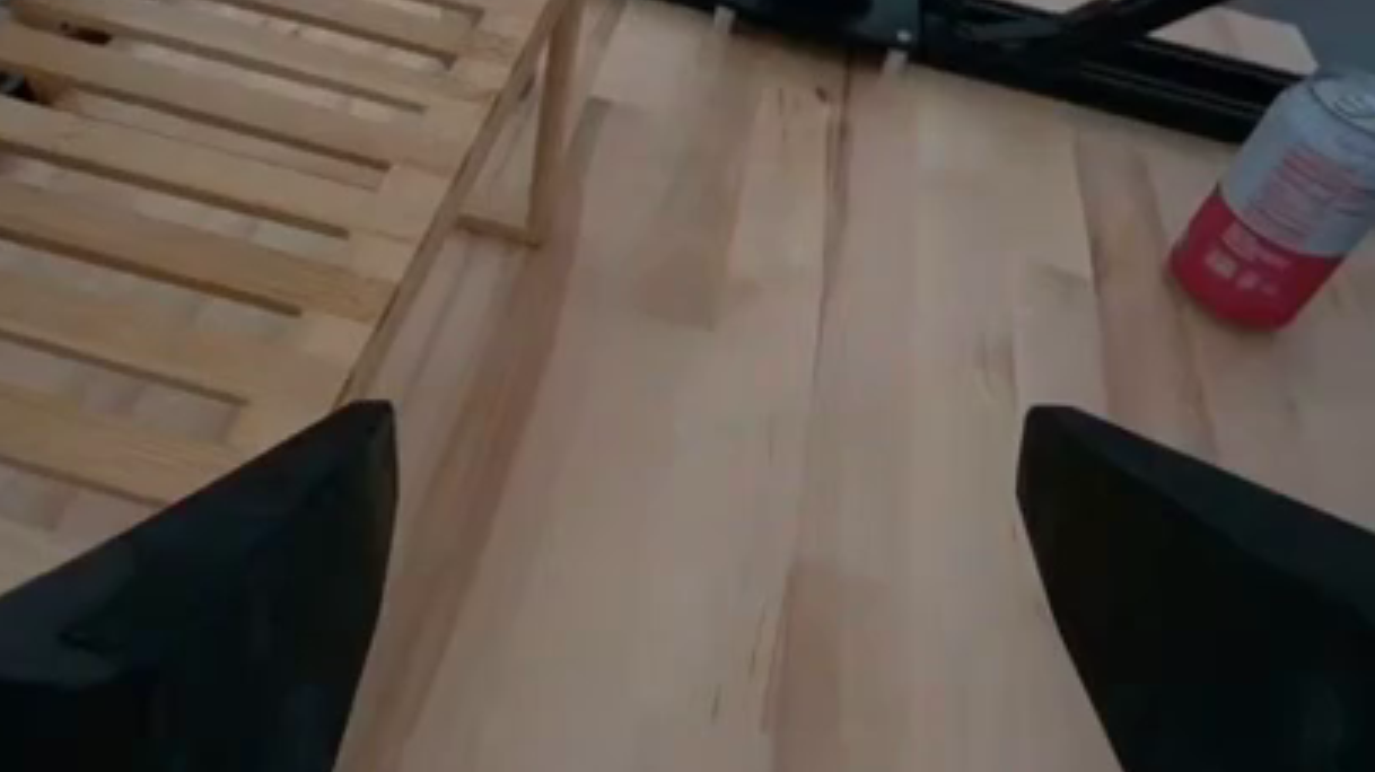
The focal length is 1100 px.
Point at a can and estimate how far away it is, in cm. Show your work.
Location: (1332, 160)
Edge pixels: (1242, 149), (1359, 241)
Size in the image = sqrt((1359 - 1242)^2 + (241 - 149)^2) = 149 px
Physical size: about 6.5 cm
Distance = focal length * physical size / size in the image = 1100 * 6.5 / 149 = 48.0 cm
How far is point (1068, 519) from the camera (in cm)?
9.8
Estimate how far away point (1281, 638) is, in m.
0.072
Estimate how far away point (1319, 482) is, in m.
0.480
